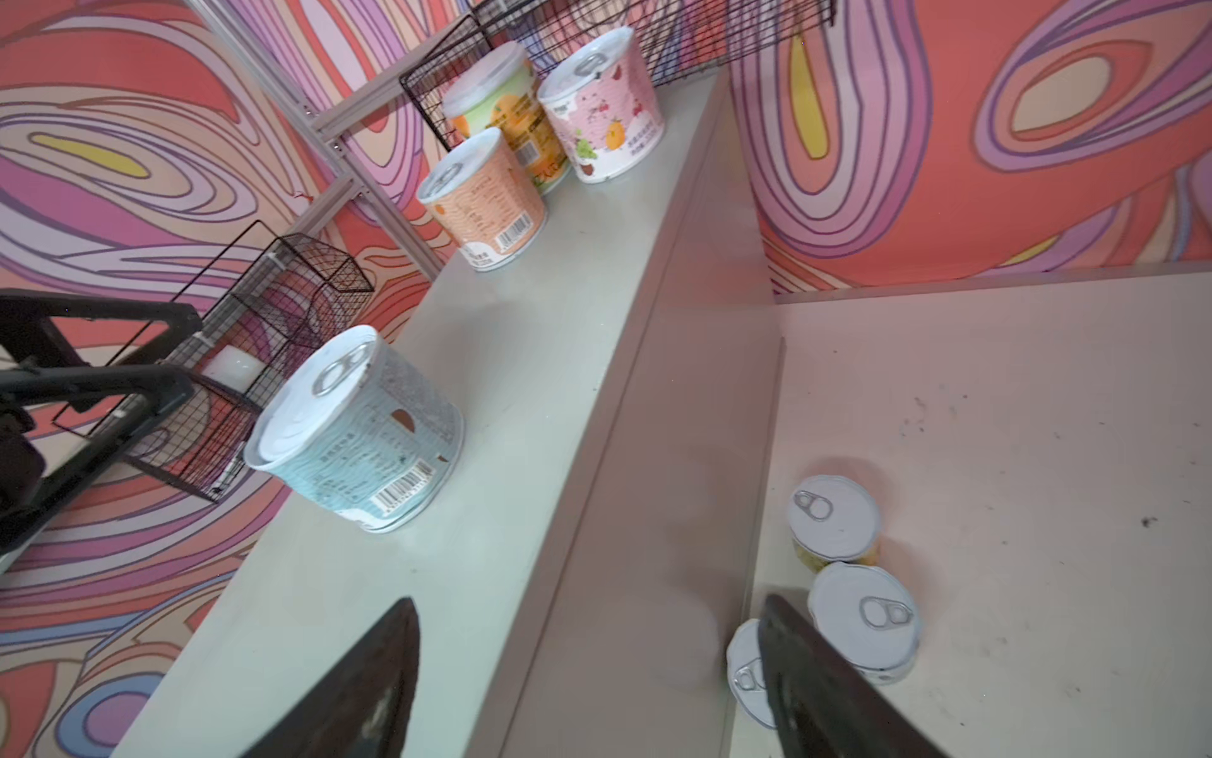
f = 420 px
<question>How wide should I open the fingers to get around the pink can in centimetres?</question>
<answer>7.2 cm</answer>
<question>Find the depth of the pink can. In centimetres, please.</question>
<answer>27.7 cm</answer>
